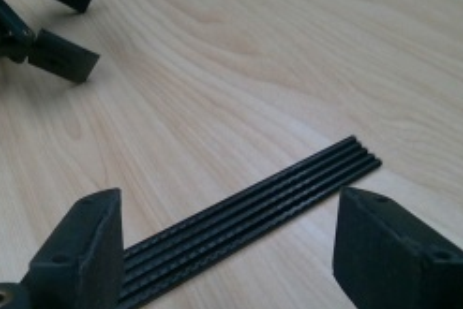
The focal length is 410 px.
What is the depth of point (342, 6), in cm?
29.1
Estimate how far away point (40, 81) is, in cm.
28.3
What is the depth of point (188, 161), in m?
0.221
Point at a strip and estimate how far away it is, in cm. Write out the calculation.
Location: (177, 253)
Opposite edges: (224, 201), (249, 244)
Size in pixels = √((249 − 224)² + (244 − 201)²) = 50 px
Actual size ≈ 2.4 cm
Distance from the camera = focal length × actual size / size in pixels = 410 × 2.4 / 50 = 19.7 cm
